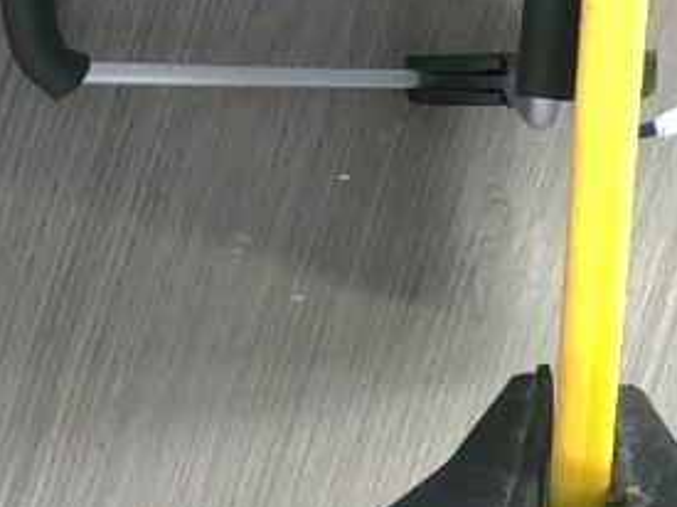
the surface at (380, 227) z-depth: 30 cm
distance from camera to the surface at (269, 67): 28 cm
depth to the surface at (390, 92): 30 cm
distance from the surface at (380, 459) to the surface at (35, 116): 13 cm
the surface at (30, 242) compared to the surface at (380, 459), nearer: the surface at (30, 242)
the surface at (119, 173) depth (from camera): 27 cm
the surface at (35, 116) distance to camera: 25 cm
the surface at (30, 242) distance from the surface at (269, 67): 7 cm
